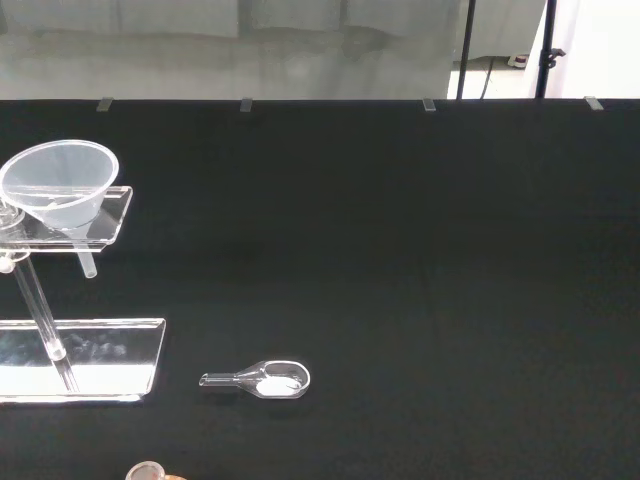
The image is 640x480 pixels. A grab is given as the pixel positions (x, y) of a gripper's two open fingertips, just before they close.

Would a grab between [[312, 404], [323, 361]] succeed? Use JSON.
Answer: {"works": false, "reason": "slips"}

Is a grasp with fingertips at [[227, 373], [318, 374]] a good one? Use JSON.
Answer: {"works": true}

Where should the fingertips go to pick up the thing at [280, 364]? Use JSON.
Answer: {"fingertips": [[274, 399], [285, 355]]}

